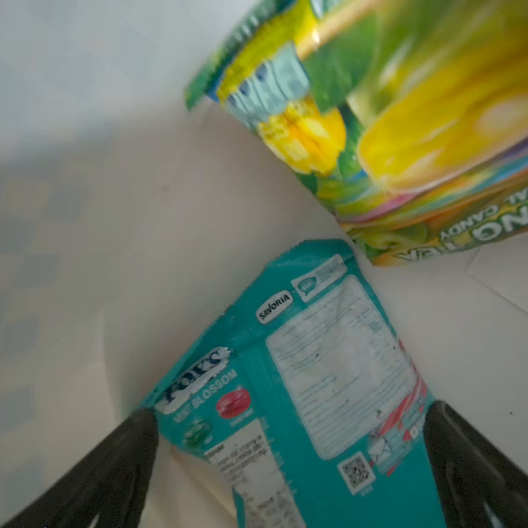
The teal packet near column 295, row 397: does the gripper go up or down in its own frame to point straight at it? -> Down.
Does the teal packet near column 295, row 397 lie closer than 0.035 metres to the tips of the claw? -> No.
